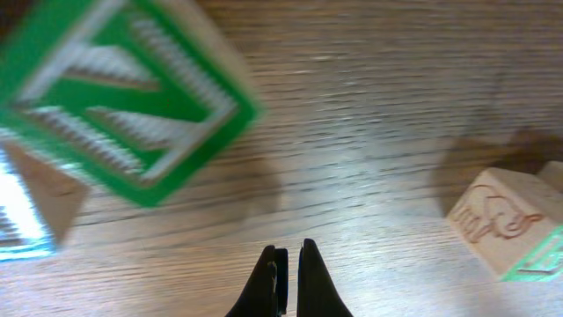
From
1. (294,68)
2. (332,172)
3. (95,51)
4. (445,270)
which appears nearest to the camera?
(95,51)

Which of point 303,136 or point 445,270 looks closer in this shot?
point 303,136

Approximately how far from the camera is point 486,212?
4.43 inches

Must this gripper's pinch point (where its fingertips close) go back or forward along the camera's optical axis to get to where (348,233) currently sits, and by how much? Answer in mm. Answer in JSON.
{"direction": "forward", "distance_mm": 25}

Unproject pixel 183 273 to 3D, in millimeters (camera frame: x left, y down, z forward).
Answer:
(39, 45, 112)

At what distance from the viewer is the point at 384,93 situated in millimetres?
86

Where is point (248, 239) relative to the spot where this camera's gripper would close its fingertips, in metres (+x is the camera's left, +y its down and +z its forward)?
(0.012, -0.003, 0.014)

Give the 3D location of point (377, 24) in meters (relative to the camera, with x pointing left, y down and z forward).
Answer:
(-0.025, -0.035, 0.074)

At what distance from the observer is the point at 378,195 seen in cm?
11.1

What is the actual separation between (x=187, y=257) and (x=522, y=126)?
0.135m

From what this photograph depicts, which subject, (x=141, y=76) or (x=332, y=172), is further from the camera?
(x=332, y=172)

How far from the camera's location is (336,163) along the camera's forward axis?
0.097 meters

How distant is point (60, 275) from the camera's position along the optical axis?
100 mm

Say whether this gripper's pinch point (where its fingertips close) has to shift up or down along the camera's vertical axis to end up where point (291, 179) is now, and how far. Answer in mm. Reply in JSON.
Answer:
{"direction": "up", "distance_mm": 27}

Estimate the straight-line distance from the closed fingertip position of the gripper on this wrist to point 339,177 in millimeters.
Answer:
35

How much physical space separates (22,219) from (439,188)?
0.420 ft

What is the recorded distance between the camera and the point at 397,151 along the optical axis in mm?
100

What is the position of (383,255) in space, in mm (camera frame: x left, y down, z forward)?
(-48, 46, 135)

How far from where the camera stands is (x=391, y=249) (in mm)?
133

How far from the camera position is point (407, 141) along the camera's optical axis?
0.098 meters

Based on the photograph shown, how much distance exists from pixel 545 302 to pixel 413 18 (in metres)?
0.259

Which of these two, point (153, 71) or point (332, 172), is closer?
point (153, 71)

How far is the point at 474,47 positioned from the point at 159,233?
116mm

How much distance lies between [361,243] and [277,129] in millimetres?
71

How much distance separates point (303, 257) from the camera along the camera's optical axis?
0.084 m

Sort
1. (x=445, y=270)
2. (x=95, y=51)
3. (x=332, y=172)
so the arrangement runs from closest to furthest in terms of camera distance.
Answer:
1. (x=95, y=51)
2. (x=332, y=172)
3. (x=445, y=270)

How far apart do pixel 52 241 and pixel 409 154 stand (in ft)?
0.338
